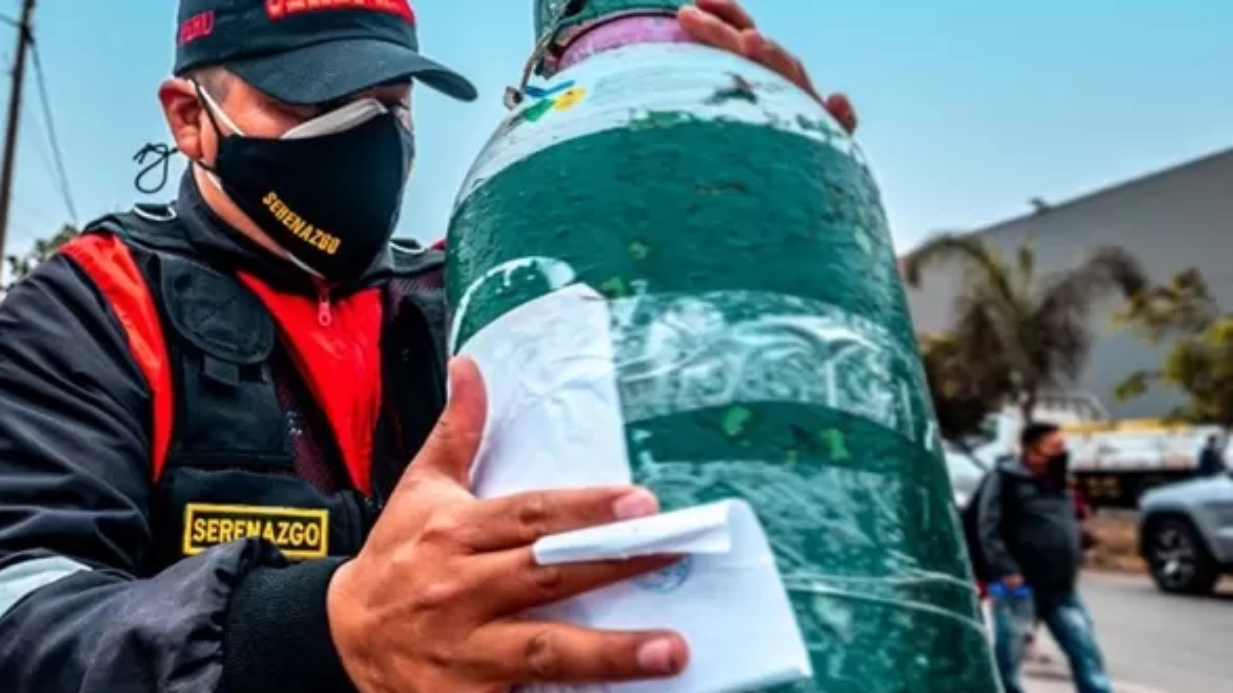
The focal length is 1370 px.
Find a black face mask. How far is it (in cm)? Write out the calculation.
Location: (320, 185)
Edge pixels: (215, 160), (398, 204)
Apparent size = sqrt((398 - 215)^2 + (204 - 160)^2) = 188 px
Real size ≈ 14.0 cm
Distance from the camera = focal length * real size / apparent size = 1370 * 14.0 / 188 = 102.0 cm
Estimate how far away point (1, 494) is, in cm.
90.3
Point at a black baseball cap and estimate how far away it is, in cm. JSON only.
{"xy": [303, 15], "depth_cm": 101.8}
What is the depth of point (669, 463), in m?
0.841
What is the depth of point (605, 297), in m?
0.864
